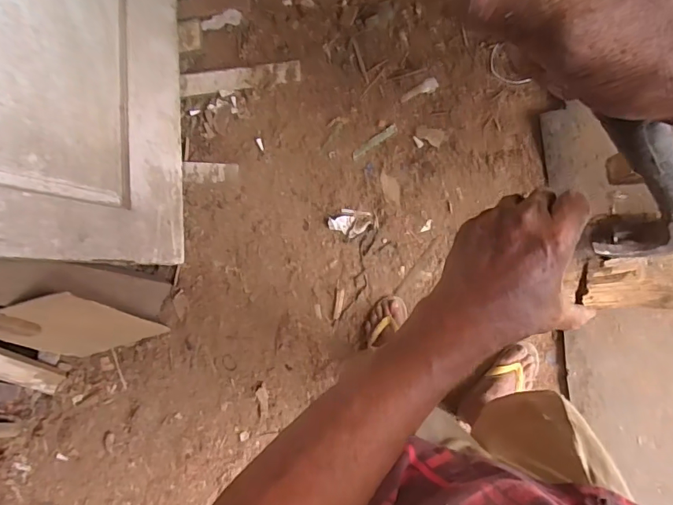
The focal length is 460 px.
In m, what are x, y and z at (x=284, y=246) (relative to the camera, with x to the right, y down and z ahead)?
(-0.144, -0.017, 1.273)

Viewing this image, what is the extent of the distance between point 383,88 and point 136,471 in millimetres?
1279

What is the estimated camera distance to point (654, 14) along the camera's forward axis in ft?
0.47

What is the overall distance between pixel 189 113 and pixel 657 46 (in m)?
1.34

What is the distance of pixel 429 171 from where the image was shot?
117.6 centimetres

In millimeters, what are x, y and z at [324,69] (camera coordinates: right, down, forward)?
(-32, -494, 1239)

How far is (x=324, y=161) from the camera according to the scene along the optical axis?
125.2 cm

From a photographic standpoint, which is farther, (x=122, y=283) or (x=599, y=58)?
(x=122, y=283)

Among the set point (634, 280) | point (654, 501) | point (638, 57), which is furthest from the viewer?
point (654, 501)

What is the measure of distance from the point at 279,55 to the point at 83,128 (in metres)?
0.55

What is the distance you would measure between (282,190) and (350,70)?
0.37 metres

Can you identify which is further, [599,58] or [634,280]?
[634,280]

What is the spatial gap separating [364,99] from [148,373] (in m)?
0.98

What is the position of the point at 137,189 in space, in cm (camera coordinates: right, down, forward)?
(-50.6, -16.1, 116.0)

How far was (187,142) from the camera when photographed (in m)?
1.33

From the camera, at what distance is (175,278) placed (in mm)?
1325

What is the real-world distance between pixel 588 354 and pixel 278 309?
786mm

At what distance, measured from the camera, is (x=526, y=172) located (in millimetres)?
1122

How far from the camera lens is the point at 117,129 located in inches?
43.75

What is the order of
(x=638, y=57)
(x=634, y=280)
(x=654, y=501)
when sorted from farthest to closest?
(x=654, y=501) > (x=634, y=280) > (x=638, y=57)

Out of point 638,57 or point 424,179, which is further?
point 424,179

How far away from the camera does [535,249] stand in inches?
12.49

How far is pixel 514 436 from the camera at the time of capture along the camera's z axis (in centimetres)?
66.8
